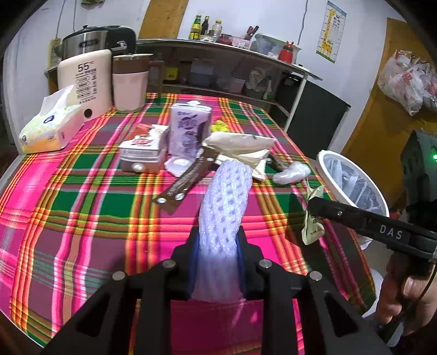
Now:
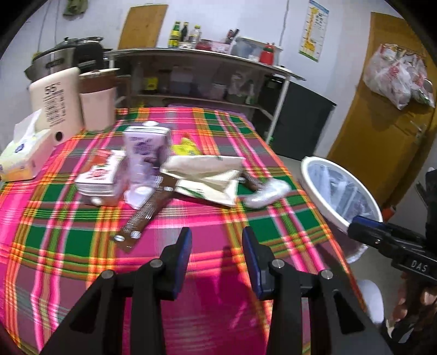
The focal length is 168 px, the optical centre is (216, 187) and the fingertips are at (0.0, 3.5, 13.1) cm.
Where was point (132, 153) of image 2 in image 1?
[175, 127]
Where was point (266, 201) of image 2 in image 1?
[291, 179]
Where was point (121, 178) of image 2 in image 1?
[163, 149]
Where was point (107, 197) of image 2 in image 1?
[150, 164]
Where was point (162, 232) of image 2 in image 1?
[204, 197]
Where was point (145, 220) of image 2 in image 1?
[189, 184]
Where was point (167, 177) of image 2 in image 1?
[208, 150]
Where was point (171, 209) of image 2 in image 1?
[210, 178]
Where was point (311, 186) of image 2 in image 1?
[327, 174]
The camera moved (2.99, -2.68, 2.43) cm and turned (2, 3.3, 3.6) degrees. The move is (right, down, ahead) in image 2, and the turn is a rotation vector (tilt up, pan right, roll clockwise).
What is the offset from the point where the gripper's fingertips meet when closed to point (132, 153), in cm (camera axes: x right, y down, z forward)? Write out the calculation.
In image 1: (175, 127)
Lens distortion: too large to triangulate
Depth by eye ≈ 17.4 cm
Right of the camera ≈ -9.6 cm
Down from the camera ≈ -4.0 cm
Offset = (right, down, depth) − fingertips = (-9.6, -4.0, 17.4) − (0.0, 3.5, 13.1) = (-9.6, -7.5, 4.3) cm
Between the fingers? no
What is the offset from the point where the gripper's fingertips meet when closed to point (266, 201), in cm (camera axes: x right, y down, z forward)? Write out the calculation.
In image 1: (291, 179)
Lens distortion: too large to triangulate
Depth by eye ≈ 19.7 cm
Right of the camera ≈ 6.1 cm
Down from the camera ≈ 1.7 cm
Offset = (right, down, depth) − fingertips = (6.1, 1.7, 19.7) − (0.0, 3.5, 13.1) = (6.1, -1.8, 6.6) cm
Between the fingers? no
